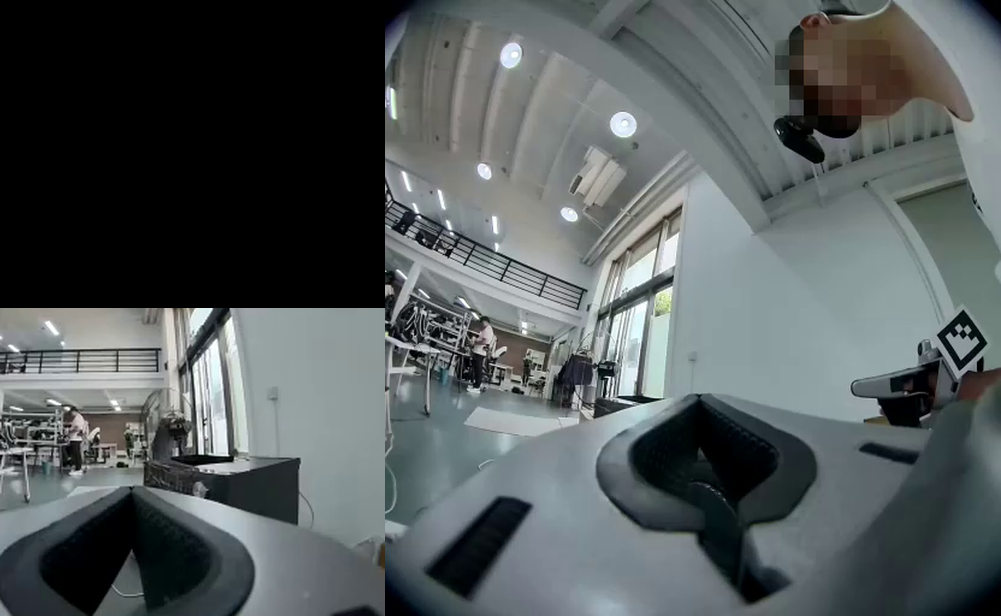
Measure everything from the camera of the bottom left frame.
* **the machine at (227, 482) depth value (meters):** 0.73
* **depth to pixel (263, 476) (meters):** 0.84
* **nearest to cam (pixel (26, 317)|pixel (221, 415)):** pixel (221, 415)
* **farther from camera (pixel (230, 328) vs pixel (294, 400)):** pixel (230, 328)
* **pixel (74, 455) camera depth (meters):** 4.67
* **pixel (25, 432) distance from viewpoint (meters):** 4.89
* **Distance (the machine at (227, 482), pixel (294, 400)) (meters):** 0.92
